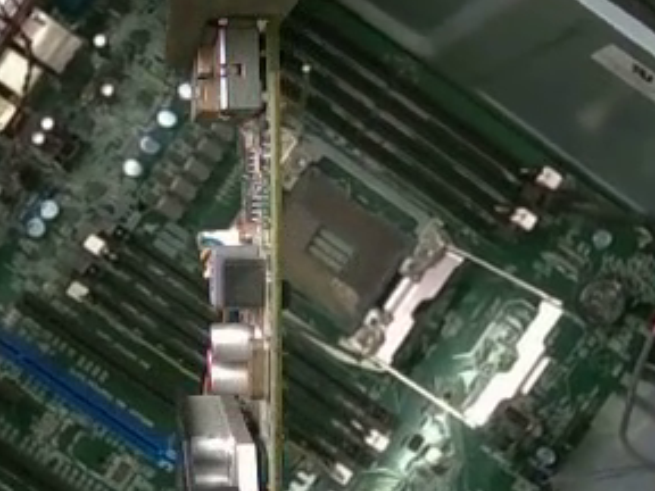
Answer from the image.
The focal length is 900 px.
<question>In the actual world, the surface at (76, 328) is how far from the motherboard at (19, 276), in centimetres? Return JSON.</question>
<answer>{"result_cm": 3.4}</answer>
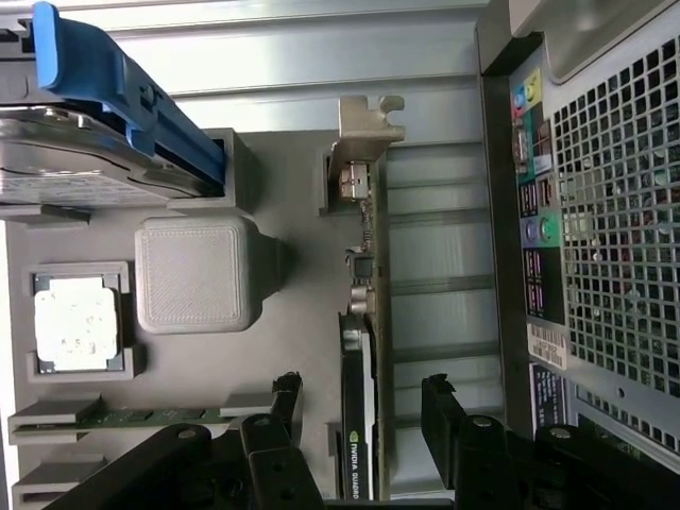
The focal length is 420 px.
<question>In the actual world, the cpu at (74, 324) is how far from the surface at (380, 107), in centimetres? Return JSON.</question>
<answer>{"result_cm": 20.1}</answer>
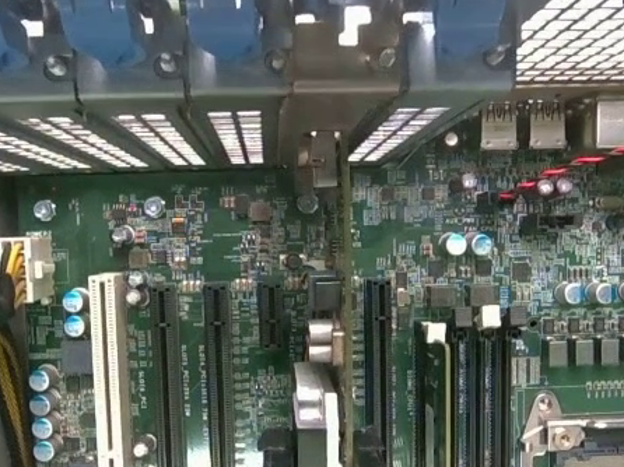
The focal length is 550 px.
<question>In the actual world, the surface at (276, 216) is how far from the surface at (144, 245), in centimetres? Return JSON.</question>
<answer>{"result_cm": 5.1}</answer>
